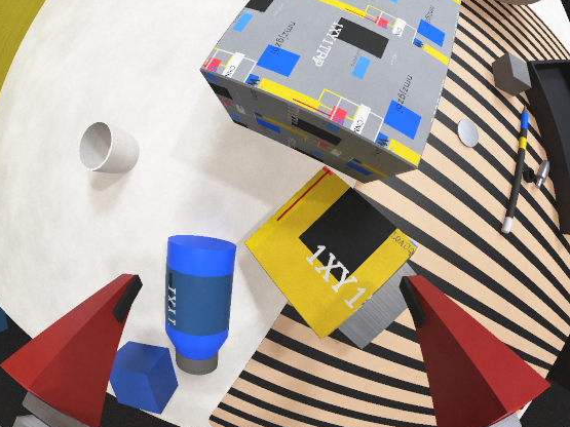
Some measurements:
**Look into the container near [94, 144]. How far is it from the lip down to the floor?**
~1.3 in.

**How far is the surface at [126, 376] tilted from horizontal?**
~1 deg.

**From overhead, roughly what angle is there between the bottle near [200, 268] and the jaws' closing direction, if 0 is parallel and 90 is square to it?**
~82 deg.

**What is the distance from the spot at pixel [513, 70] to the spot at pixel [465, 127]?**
~3.2 in.

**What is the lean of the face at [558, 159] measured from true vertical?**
~0 deg.

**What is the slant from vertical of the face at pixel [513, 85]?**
~0 deg.

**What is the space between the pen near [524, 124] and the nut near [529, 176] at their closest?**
~0.2 in.

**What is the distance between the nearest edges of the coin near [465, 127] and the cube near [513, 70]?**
~2.4 in.

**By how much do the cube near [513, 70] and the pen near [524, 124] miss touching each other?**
~0.6 in.

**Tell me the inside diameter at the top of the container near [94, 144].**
~1.2 in.

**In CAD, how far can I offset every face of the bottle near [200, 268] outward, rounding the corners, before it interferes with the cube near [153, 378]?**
~0.8 in.

